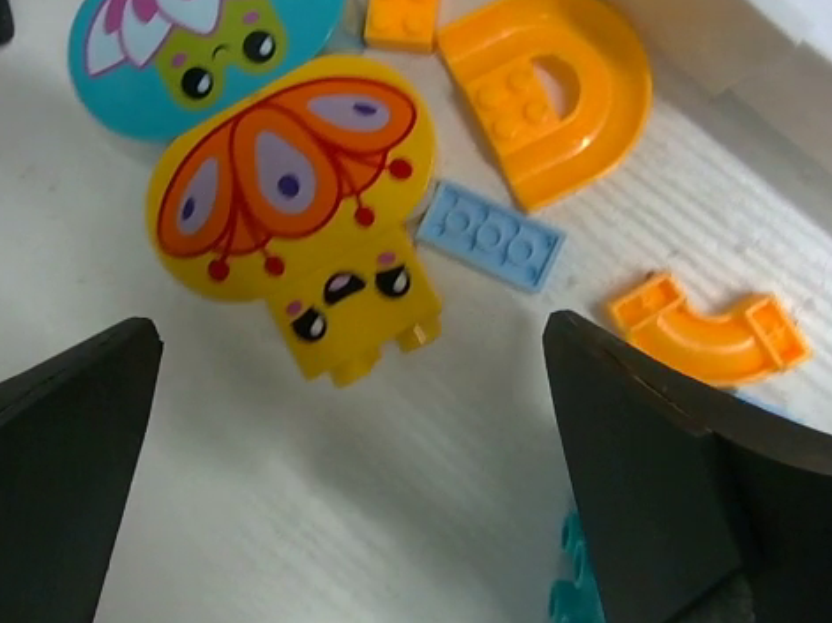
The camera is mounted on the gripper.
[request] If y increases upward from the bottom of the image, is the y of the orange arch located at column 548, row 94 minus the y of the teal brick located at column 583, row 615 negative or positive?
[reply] Positive
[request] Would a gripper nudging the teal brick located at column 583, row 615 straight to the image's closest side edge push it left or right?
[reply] Right
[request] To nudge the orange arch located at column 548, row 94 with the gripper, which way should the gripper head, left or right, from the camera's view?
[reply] Right
